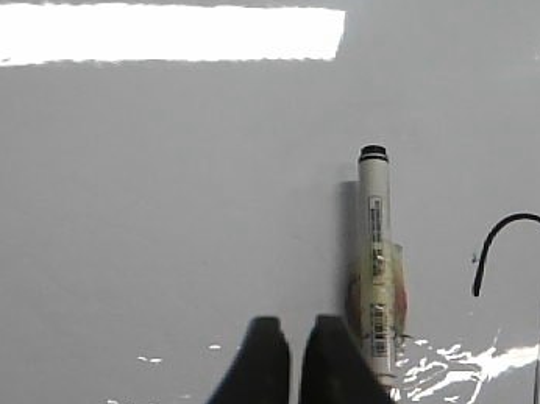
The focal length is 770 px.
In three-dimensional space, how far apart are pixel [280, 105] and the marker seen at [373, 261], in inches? Straight line: 3.8 inches.
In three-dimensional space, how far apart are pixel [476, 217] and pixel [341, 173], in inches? Straight line: 3.2 inches.
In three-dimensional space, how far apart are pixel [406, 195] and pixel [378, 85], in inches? Straight line: 2.6 inches.
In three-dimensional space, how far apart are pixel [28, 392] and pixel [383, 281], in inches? Straight line: 6.1 inches.
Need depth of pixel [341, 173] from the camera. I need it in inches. Close to 15.4 inches.
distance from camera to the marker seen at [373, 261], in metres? The marker seen at [373, 261] sits about 0.353 metres away.
